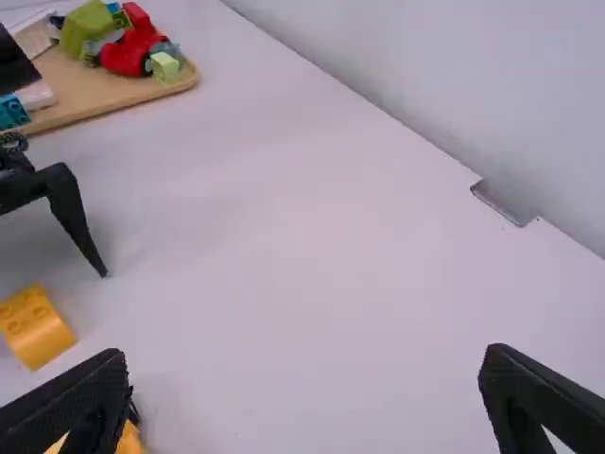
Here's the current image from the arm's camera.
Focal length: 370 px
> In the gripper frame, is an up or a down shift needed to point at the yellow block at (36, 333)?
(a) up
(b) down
b
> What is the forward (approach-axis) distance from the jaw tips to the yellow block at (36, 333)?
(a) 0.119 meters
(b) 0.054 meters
a
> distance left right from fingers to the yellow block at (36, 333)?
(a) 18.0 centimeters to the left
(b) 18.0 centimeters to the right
a
